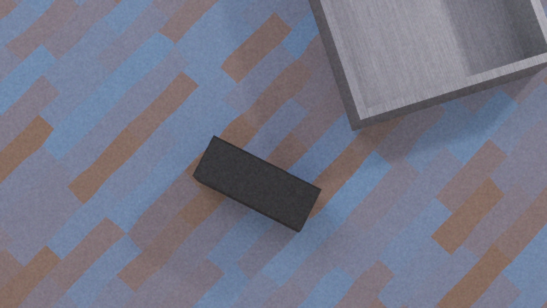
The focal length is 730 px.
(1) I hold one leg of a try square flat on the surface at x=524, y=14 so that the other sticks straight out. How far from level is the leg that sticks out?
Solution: Approximately 0°
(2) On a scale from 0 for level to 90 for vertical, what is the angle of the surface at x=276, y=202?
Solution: Approximately 0°
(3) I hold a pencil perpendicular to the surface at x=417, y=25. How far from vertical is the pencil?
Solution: Approximately 0°
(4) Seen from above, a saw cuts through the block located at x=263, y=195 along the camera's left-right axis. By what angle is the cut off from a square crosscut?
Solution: Approximately 67°
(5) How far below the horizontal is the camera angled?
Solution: Approximately 82°
